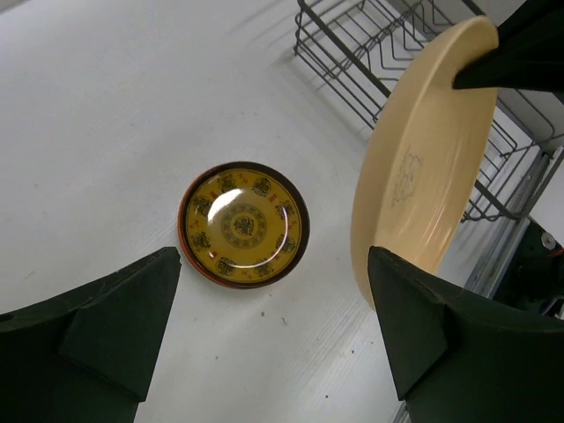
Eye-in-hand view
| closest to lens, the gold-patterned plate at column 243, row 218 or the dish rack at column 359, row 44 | the gold-patterned plate |
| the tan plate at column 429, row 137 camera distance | 0.262 m |
